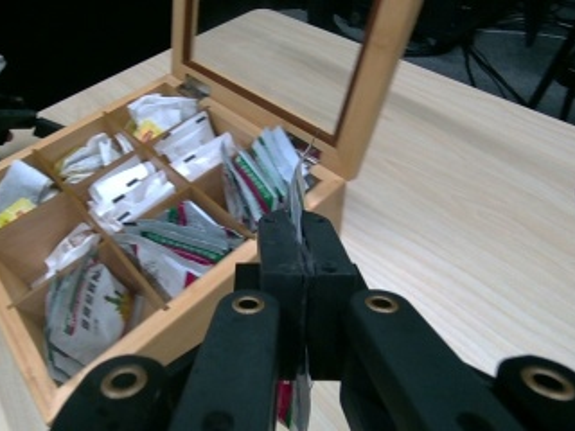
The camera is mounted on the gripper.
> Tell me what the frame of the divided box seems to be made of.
The frame of the divided box seems to be made of light-coloured wood.
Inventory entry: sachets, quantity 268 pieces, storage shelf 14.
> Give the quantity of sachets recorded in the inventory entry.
The entry records a quantity of 268 pieces.
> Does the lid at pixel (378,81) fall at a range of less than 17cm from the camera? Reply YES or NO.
NO.
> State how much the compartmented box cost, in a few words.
Can't tell from the photo.
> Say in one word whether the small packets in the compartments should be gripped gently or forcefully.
Gently
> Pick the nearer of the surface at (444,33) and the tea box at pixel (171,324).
The tea box at pixel (171,324).
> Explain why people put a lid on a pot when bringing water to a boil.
A lid traps heat and steam, so the water boils sooner and less energy is used.
